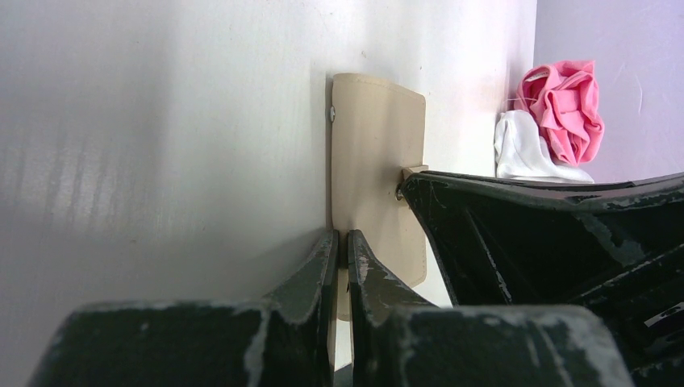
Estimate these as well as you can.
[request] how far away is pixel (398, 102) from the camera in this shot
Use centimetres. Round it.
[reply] 16 centimetres.
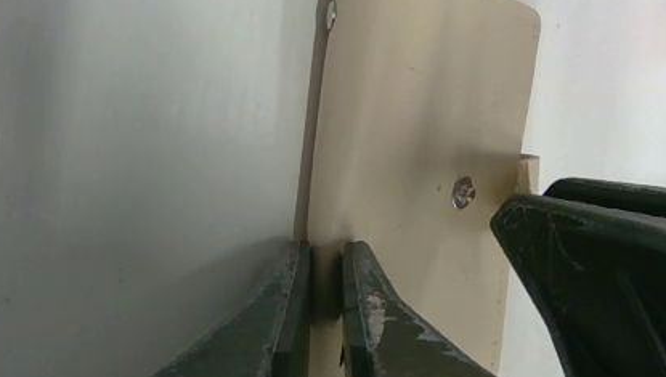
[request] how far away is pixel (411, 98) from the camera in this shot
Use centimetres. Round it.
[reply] 15 centimetres.
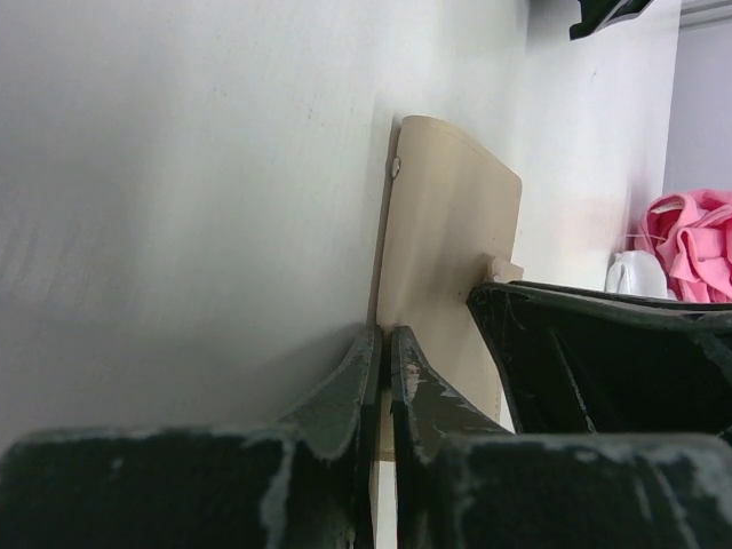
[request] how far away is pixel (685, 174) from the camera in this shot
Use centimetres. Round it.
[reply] 68 centimetres.
